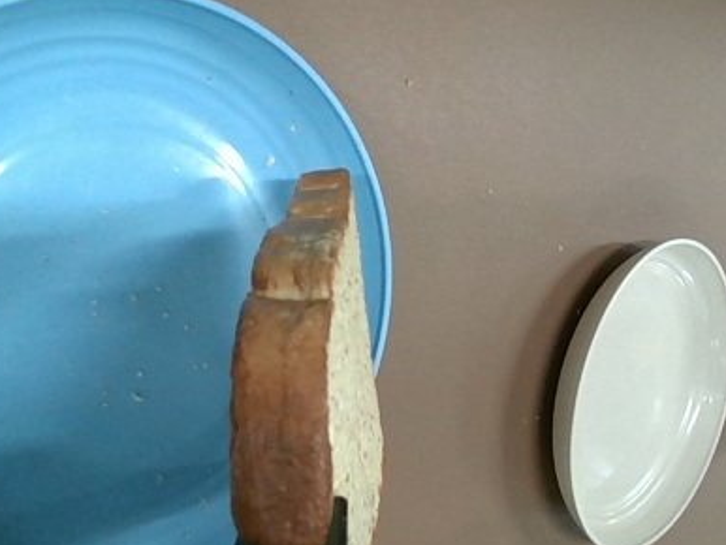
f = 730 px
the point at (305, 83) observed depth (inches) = 9.9
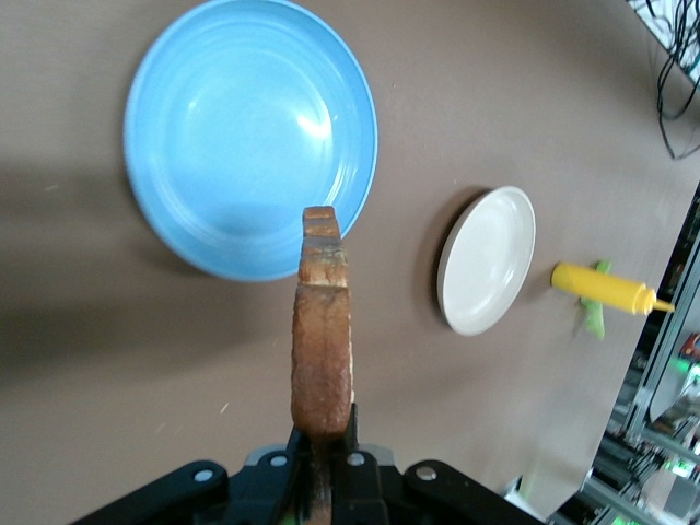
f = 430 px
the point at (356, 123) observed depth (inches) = 14.2
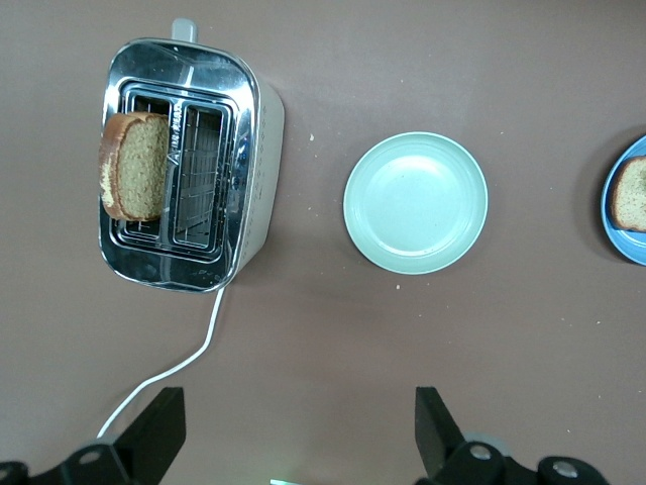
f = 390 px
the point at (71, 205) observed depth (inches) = 23.1
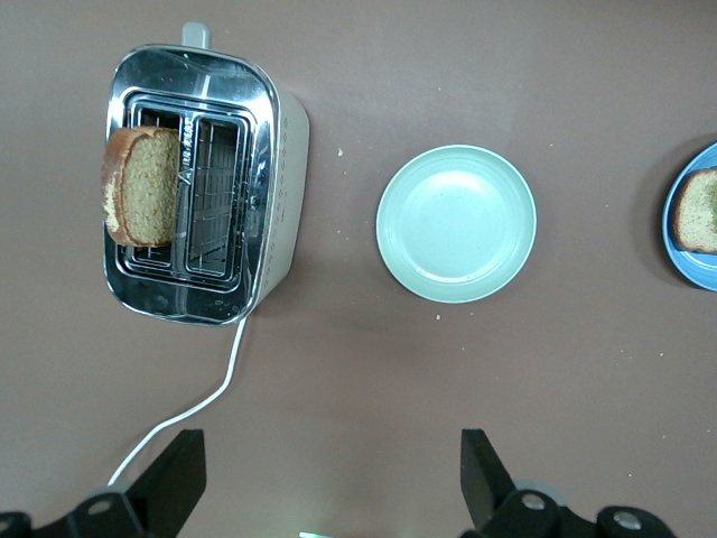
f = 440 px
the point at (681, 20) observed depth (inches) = 19.8
